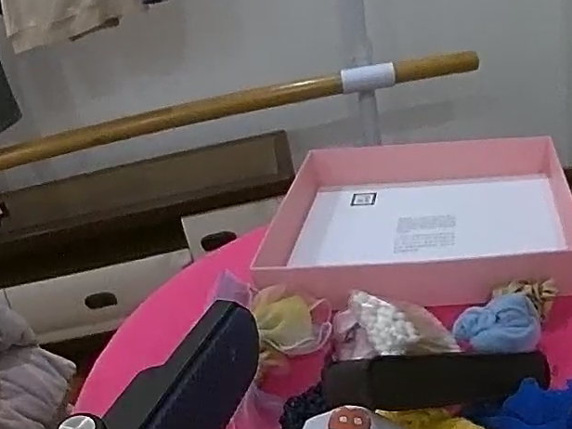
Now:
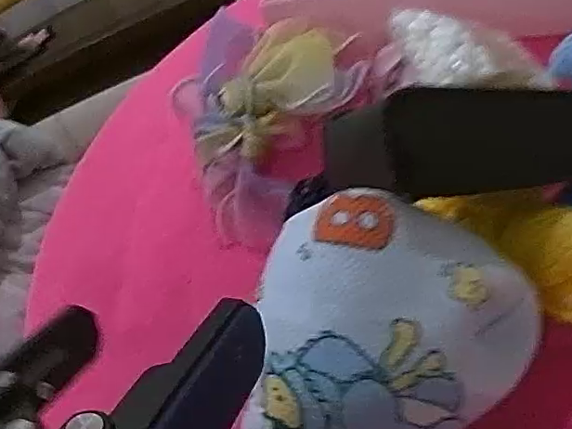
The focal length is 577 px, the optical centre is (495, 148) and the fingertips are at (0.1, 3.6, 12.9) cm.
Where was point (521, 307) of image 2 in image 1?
out of view
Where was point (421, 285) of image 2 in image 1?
out of view
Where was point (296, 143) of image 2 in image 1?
[284, 372]
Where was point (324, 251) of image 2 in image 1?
out of view
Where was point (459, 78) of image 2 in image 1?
[397, 342]
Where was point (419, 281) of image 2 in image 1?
out of view
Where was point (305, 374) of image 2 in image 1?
out of view
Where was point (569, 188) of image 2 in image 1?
[462, 408]
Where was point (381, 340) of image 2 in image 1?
out of view
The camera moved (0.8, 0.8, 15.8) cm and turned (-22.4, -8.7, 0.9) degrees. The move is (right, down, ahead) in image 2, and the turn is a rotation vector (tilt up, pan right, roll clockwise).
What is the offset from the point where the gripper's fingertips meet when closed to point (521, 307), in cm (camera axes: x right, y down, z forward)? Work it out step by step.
In image 1: out of view, so can't triangulate
Depth ≈ 15.9 cm
Right of the camera = (x - centre x) · depth / focal length = (521 - 495) · 15.9 / 577 = 0.7 cm
Down from the camera = (y - centre y) · depth / focal length = (307 - 148) · 15.9 / 577 = 4.4 cm
From the fingertips = (right, down, depth) - fingertips = (0.7, 4.4, 15.9) - (0.1, 3.6, 12.9) = (0.6, 0.8, 3.0) cm
Between the fingers? no
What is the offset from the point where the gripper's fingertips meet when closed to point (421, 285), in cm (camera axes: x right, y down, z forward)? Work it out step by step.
In image 1: out of view, so can't triangulate
Depth ≈ 14.5 cm
Right of the camera = (x - centre x) · depth / focal length = (421 - 495) · 14.5 / 577 = -1.9 cm
Down from the camera = (y - centre y) · depth / focal length = (285 - 148) · 14.5 / 577 = 3.4 cm
From the fingertips = (right, down, depth) - fingertips = (-1.9, 3.4, 14.5) - (0.1, 3.6, 12.9) = (-2.0, -0.2, 1.6) cm
Between the fingers? no
